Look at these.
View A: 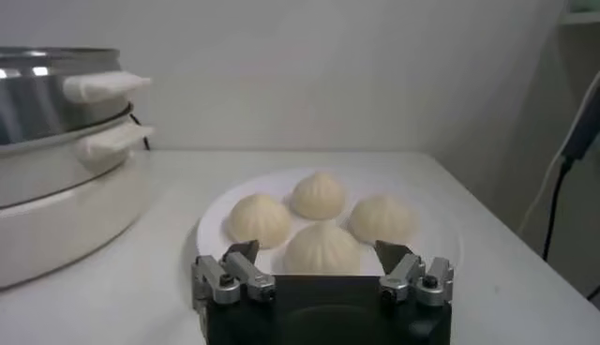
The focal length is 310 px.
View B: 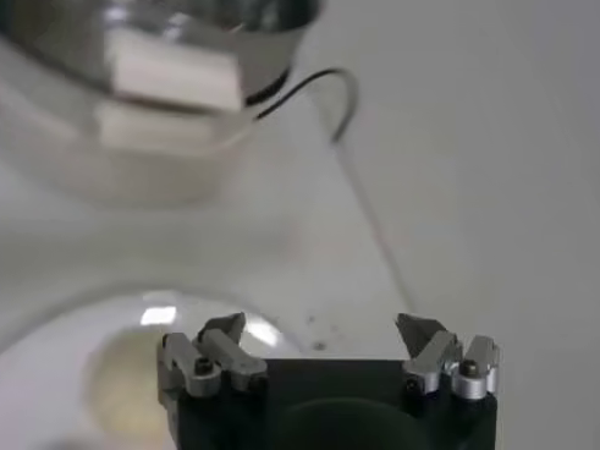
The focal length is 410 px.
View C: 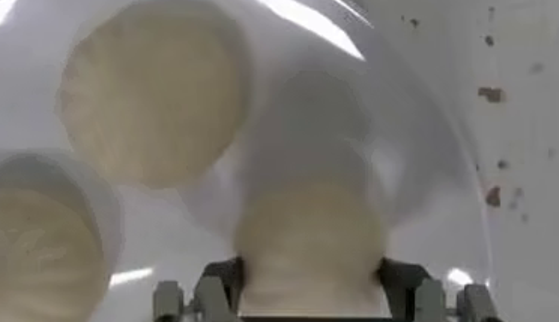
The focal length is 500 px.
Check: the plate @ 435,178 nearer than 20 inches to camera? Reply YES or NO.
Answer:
YES
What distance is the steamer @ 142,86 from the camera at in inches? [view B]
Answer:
11.7 inches
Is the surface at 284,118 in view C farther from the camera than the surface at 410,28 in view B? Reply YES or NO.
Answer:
NO
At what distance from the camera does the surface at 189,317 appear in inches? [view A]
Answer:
11.0 inches
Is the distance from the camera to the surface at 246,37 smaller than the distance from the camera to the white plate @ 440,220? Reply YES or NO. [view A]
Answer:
NO
